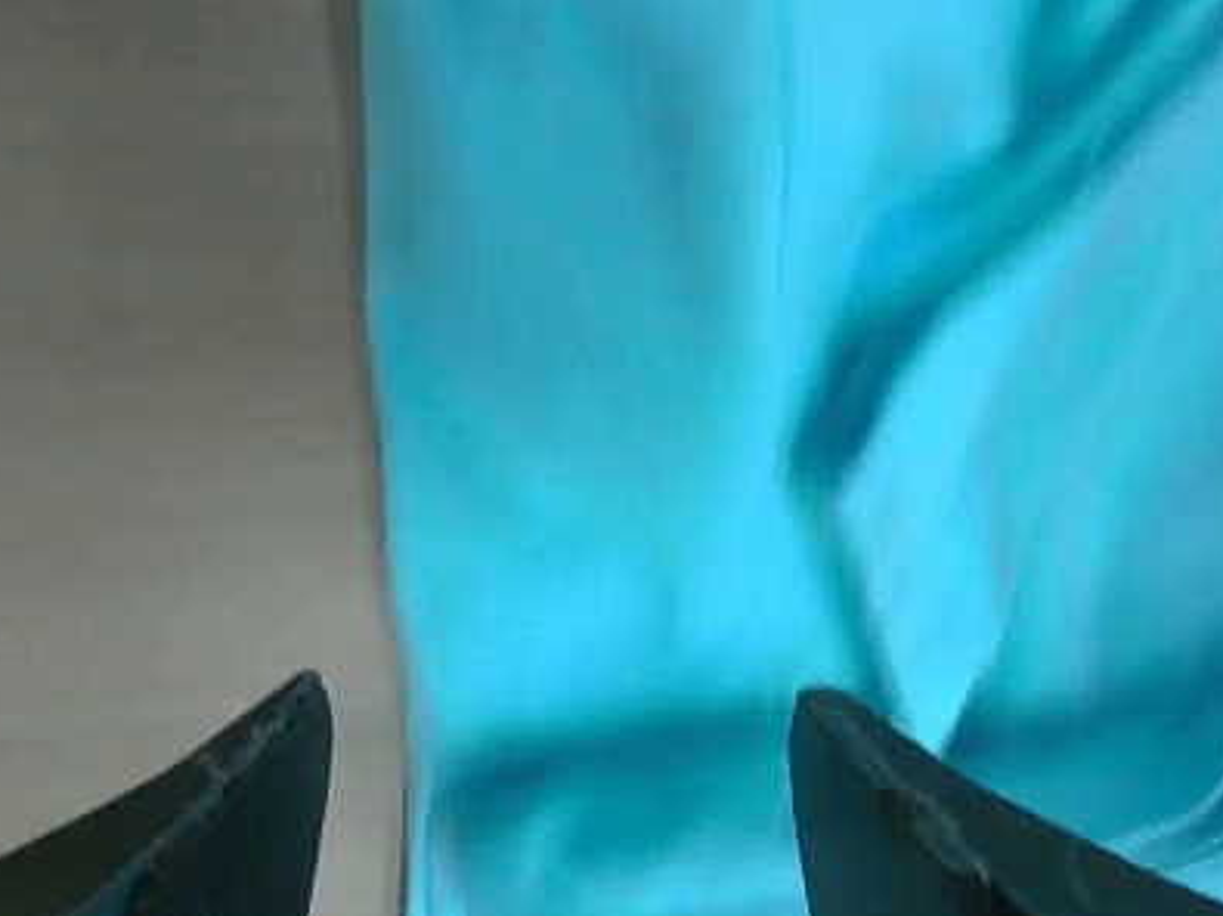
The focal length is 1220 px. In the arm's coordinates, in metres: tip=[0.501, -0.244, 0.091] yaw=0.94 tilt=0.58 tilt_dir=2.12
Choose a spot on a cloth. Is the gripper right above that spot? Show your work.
Cloth: pixel (921, 218)
Spot straight below the gripper: (479, 528)
Offset right in the picture ≈ 0.077 m
Offset up in the picture ≈ 0.051 m
Picture right, in the arm's axes = (cos(yaw), sin(yaw)) = (cos(0.94), sin(0.94)) = (0.590, 0.808)
Picture up, in the arm's axes = (-sin(yaw), cos(yaw)) = (-0.808, 0.590)
Move = offset right × picture right + offset up × picture up = 0.077 × (0.590, 0.808) + 0.051 × (-0.808, 0.590) = (0.004, 0.092) m
New position = tip + move = (0.501, -0.244) + (0.004, 0.092) = (0.505, -0.152) m
Length of the move = √(0.004² + 0.092²) = 0.092 m
Lined up (within 0.02 m)? 0.092 ≥ 0.02, so no
